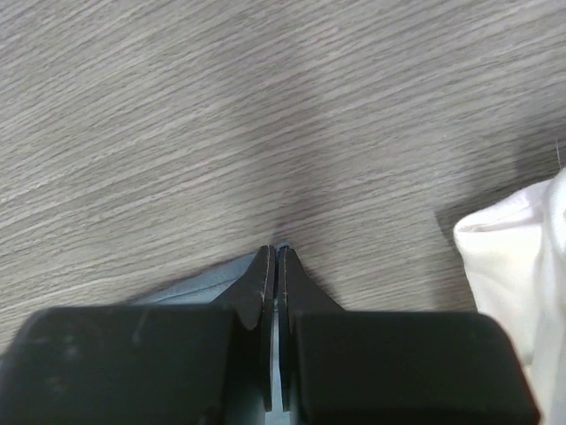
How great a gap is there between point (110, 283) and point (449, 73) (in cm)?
18.2

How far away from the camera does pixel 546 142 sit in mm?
126

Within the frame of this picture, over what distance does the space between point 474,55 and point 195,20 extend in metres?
0.11

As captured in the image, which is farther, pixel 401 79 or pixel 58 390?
pixel 401 79

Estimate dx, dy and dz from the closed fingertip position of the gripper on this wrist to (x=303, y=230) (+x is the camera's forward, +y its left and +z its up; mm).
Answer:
(3, -11, 10)

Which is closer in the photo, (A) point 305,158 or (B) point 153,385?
(B) point 153,385

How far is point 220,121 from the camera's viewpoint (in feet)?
0.47

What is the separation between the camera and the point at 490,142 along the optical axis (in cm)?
12.9

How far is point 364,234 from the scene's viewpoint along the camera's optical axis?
0.485 ft

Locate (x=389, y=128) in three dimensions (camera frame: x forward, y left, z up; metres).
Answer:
(0.134, -0.041, 0.032)

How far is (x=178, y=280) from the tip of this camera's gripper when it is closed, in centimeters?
5.6

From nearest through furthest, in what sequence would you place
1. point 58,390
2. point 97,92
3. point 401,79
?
1. point 58,390
2. point 401,79
3. point 97,92

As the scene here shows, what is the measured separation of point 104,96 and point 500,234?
169 millimetres

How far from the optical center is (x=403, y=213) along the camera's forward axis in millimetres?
142

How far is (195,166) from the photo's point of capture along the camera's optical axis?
15.3 cm

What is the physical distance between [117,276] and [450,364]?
17.8cm

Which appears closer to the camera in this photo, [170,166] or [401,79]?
[401,79]

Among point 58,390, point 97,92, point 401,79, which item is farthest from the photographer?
point 97,92

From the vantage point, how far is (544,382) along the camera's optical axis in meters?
0.13

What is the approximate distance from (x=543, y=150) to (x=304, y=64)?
0.10m

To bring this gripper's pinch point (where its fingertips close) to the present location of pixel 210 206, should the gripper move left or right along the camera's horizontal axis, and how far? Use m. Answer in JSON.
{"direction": "left", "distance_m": 0.031}

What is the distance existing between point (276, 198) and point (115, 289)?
0.10 meters

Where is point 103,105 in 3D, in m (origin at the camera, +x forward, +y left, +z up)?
(0.152, 0.080, 0.047)

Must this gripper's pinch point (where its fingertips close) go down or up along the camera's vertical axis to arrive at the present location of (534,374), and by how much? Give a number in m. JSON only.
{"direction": "down", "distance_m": 0.045}

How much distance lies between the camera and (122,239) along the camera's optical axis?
17.0cm

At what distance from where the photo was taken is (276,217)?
0.15 m

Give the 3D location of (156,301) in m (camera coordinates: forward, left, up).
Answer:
(0.176, 0.065, -0.046)
